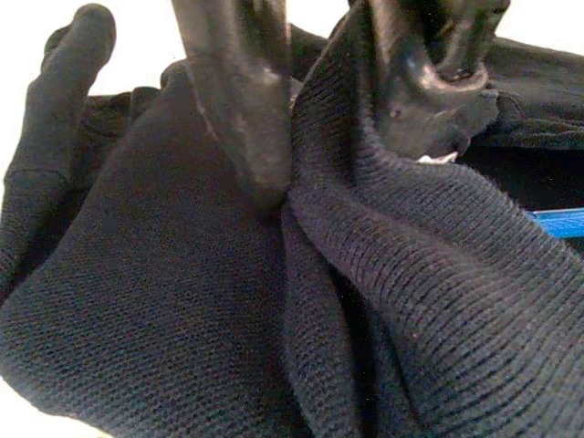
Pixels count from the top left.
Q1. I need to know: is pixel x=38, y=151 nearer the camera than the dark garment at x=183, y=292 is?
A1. no

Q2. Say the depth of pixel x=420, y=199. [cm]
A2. Its depth is about 7 cm.

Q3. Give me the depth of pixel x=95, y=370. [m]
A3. Its depth is about 0.07 m.

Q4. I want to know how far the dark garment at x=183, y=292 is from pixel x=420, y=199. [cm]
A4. Straight line: 5 cm.

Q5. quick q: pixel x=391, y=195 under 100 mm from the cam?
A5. yes

